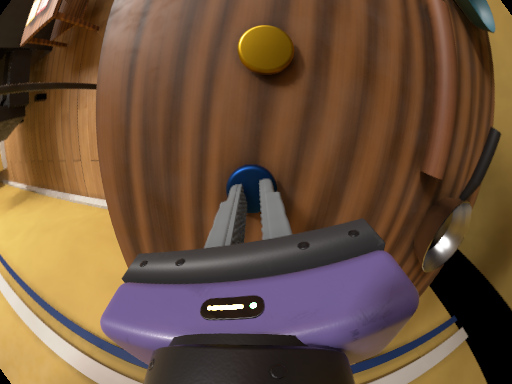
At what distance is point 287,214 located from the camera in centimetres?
20.7

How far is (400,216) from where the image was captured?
8.35 inches

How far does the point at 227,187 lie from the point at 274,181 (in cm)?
4.7

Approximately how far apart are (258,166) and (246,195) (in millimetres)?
31

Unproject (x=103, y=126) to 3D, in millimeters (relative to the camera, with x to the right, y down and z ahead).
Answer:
(-182, -78, 162)

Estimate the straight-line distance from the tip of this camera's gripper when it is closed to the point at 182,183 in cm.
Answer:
7.7

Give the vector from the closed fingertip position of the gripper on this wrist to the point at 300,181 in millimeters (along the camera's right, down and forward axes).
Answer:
(49, -12, 6)

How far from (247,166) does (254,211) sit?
48 mm

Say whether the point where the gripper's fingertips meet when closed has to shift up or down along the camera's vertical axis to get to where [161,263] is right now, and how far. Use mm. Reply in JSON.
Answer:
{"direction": "down", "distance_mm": 30}

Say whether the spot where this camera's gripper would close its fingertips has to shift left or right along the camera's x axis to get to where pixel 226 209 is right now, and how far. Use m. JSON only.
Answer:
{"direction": "left", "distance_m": 0.018}

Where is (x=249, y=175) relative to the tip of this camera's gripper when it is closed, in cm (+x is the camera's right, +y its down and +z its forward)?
(-0.3, -1.7, -0.7)

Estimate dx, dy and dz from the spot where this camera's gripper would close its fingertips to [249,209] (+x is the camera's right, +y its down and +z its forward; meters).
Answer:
(-0.004, 0.017, 0.007)

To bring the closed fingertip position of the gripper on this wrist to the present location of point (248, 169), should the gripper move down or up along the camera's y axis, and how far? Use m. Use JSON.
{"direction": "up", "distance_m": 0.022}

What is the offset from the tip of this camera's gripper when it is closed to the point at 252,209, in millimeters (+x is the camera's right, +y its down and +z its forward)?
(-1, 17, 7)

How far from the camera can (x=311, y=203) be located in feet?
0.661

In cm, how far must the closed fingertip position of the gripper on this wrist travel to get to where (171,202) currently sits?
9.6

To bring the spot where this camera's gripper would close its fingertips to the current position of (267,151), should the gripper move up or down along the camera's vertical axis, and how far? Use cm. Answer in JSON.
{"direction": "up", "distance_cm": 4.0}

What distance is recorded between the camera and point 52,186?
1096mm

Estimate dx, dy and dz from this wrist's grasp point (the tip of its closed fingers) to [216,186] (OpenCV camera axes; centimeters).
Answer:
(-3.8, -0.7, 0.7)

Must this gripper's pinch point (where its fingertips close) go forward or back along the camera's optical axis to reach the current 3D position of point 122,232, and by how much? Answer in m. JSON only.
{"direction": "forward", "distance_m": 0.033}
